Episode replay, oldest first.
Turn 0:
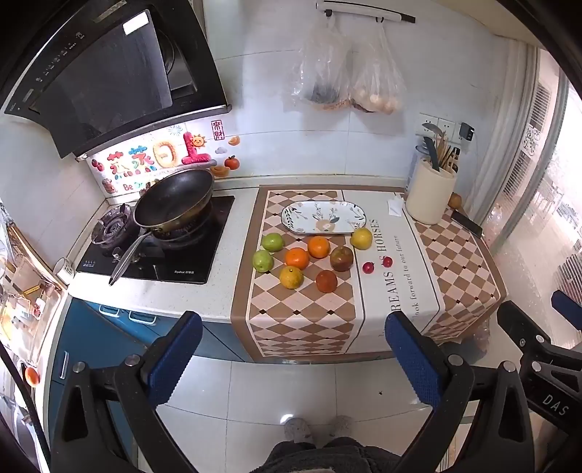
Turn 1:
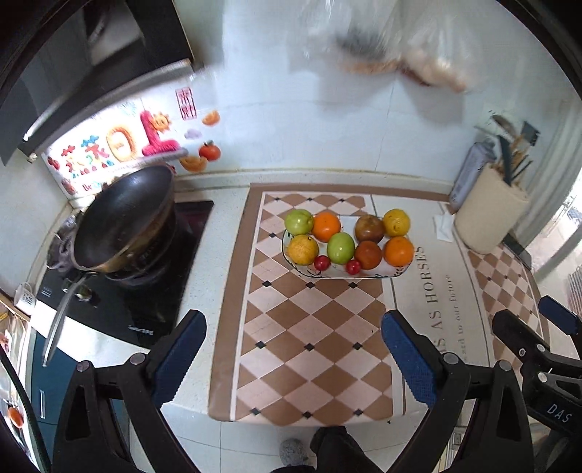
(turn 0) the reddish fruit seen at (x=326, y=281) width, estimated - 2.2 inches
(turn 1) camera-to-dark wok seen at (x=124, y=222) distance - 17.8 inches
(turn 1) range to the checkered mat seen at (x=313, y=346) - 13.9 inches
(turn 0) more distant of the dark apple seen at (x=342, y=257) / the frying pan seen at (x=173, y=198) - The frying pan
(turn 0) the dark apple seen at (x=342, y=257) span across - 2.4 inches
